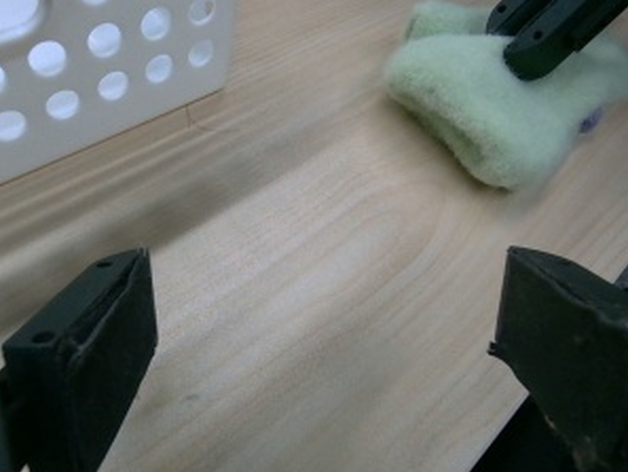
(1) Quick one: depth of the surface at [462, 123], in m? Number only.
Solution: 0.16
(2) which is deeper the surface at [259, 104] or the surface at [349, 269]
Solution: surface at [259, 104]
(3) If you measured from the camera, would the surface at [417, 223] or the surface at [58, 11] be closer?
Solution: surface at [58, 11]
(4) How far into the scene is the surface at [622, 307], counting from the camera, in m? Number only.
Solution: 0.07
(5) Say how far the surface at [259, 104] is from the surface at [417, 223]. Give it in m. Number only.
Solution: 0.07
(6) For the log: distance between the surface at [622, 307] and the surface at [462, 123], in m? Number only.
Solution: 0.10
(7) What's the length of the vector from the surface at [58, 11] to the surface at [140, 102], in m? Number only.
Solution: 0.04
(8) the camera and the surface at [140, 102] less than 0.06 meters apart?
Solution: No.
